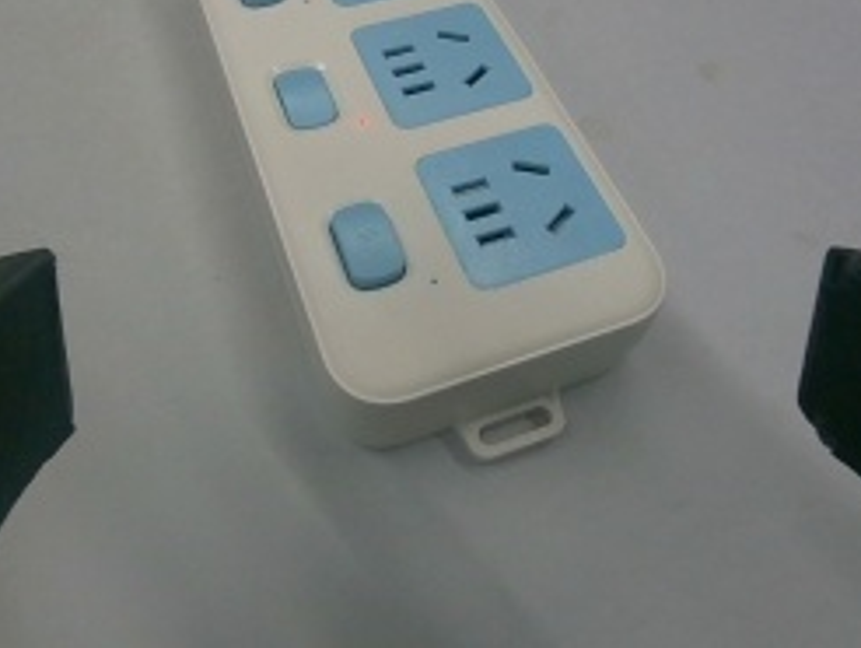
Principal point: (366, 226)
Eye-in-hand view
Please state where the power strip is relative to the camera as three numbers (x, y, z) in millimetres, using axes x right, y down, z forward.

21, 7, 147

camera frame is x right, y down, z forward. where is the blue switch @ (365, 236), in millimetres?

0, 2, 150

